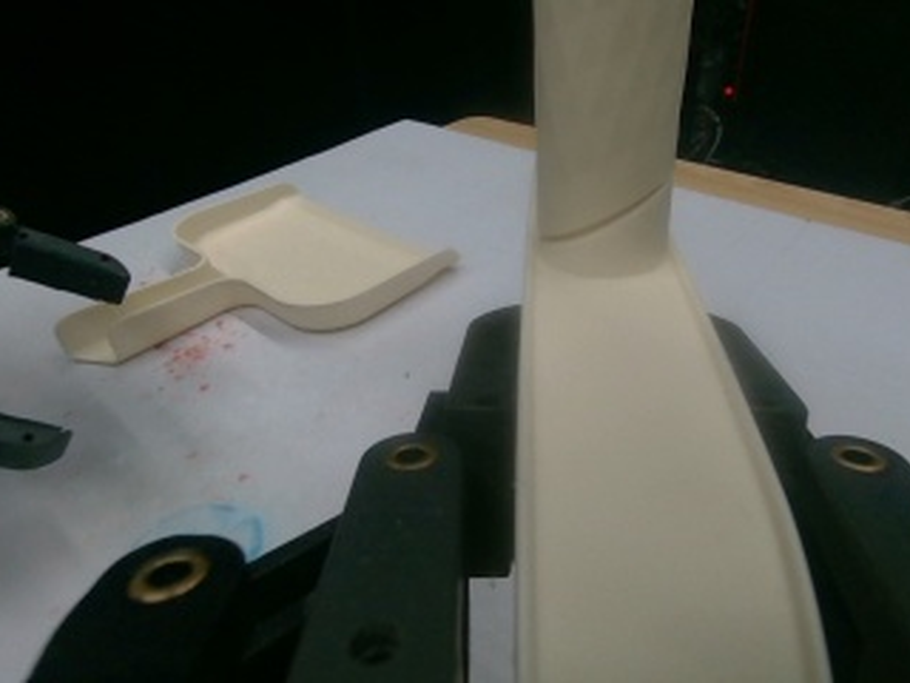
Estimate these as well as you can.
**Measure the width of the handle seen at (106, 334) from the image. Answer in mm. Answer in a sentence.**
The width of the handle seen at (106, 334) is 29 millimetres.

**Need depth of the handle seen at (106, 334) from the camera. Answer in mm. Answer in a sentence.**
The distance between the lens and the handle seen at (106, 334) is 308 millimetres.

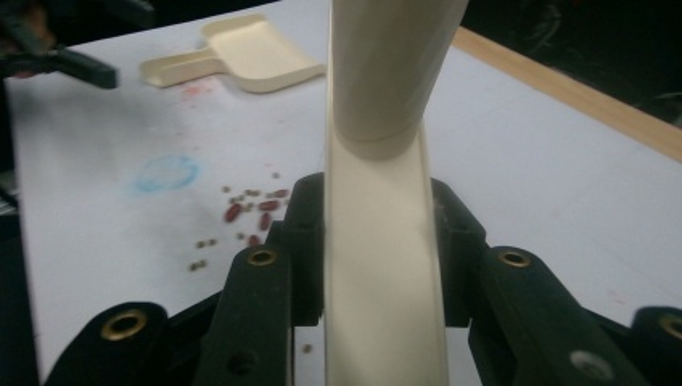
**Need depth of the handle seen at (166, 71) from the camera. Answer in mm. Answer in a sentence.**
The distance between the lens and the handle seen at (166, 71) is 378 millimetres.

